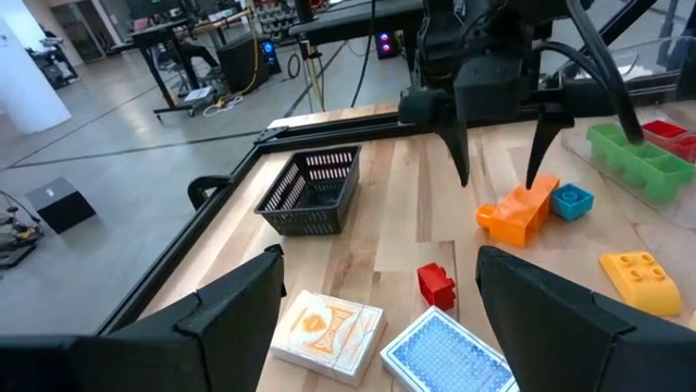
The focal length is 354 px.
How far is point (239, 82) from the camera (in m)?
4.674
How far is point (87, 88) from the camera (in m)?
5.956
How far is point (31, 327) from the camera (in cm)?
181.7
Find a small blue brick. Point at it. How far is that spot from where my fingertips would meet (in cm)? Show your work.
Where the fingertips would meet: pixel (383, 261), depth: about 11.0 cm
Small blue brick: pixel (573, 201), depth: about 37.0 cm
Forward = object depth - fingertip depth = 37.0 - 11.0 = 26.0 cm
Right of the fingertips: about 22.4 cm
Down from the fingertips: about -1.7 cm
Straight-line distance = sqrt(forward^2 + right^2 + down^2) = sqrt(26.0^2 + 22.4^2 + (-1.7)^2) = 34.4 cm
